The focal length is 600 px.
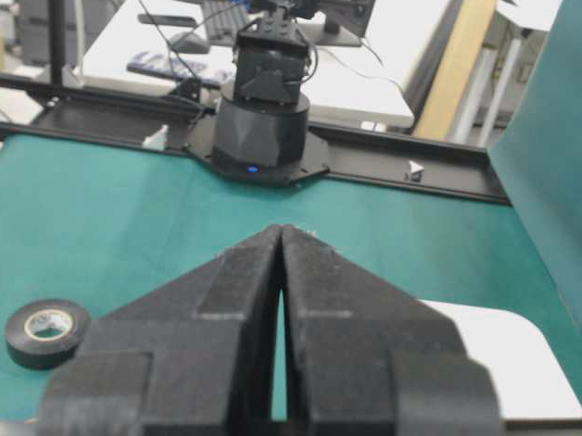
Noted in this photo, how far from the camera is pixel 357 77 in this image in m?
1.461

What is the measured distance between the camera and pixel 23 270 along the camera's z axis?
0.561m

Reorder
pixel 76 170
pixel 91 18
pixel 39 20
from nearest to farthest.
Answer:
1. pixel 76 170
2. pixel 91 18
3. pixel 39 20

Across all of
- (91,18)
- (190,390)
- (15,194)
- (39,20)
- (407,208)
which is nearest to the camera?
(190,390)

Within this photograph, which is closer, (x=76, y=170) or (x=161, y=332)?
(x=161, y=332)

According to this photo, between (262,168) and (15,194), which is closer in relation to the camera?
(15,194)

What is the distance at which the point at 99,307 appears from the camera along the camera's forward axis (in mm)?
536

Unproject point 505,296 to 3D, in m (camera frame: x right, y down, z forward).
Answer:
(0.239, 0.088, 0.669)

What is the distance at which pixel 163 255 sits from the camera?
0.620 metres

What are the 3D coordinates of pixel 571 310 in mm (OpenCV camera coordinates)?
(308, 102, 660)

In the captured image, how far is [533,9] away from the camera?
2.620m

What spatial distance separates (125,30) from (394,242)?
37.31 inches

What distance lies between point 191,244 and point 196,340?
0.569 metres

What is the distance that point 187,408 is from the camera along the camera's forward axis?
78mm

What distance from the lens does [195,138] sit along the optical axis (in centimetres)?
81.2

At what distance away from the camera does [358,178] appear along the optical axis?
0.836m

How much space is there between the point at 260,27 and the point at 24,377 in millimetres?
487

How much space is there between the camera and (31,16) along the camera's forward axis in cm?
278.0

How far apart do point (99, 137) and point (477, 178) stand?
0.557 m

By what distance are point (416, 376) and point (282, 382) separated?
435 millimetres

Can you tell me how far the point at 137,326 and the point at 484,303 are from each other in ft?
2.009

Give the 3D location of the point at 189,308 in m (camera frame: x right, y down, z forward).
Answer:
(-0.016, 0.014, 0.094)

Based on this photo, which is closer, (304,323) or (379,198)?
(304,323)
